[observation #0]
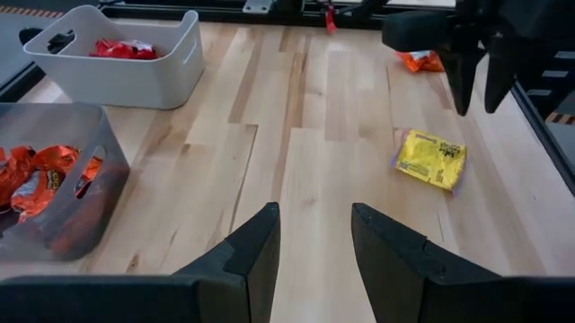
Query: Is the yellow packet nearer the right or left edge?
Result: right
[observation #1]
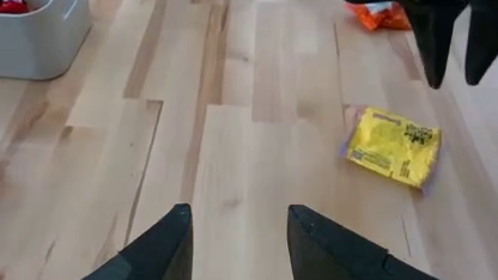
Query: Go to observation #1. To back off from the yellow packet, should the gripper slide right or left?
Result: left
